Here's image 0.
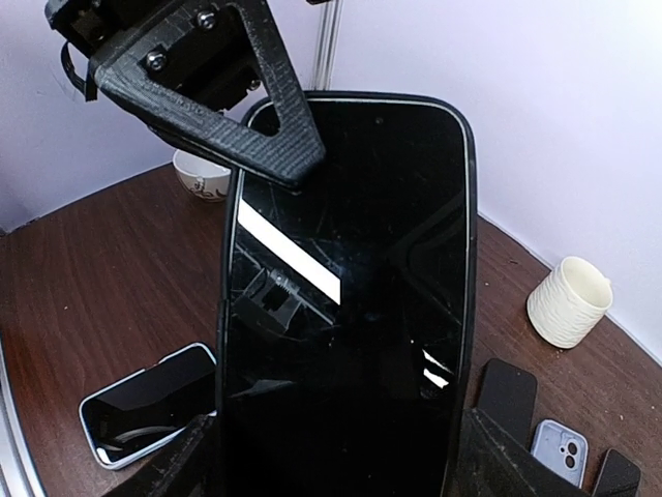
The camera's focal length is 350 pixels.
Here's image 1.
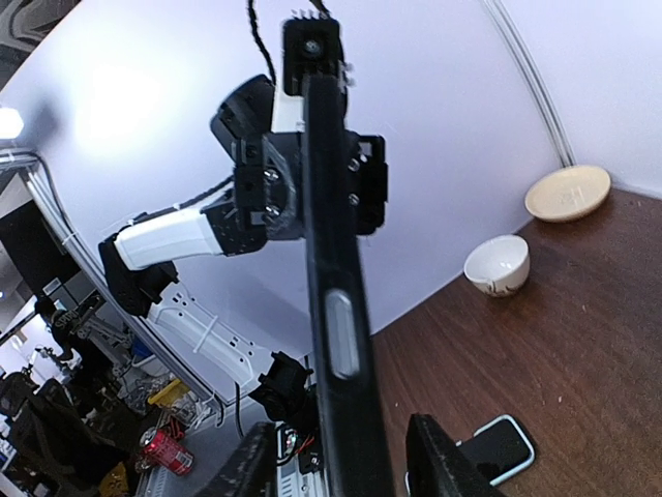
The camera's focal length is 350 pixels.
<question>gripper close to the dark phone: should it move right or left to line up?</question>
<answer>Right.</answer>
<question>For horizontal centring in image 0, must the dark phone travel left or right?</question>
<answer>Left.</answer>
